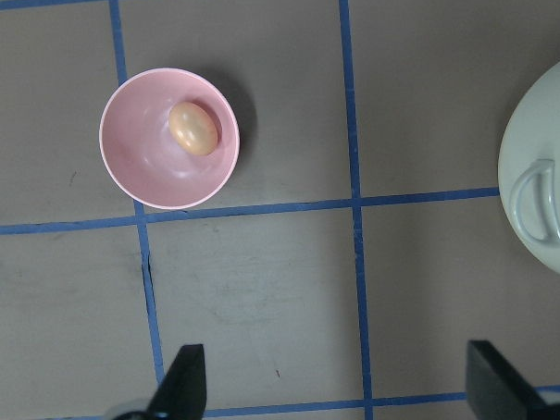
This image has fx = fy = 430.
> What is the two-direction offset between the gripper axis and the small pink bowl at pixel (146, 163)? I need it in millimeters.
left 176 mm, up 62 mm
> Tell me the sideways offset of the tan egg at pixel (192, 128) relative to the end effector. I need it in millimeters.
left 121 mm
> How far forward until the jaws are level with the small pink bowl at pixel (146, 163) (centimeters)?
30.2 cm
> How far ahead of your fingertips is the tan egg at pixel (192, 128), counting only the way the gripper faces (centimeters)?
28.1 cm
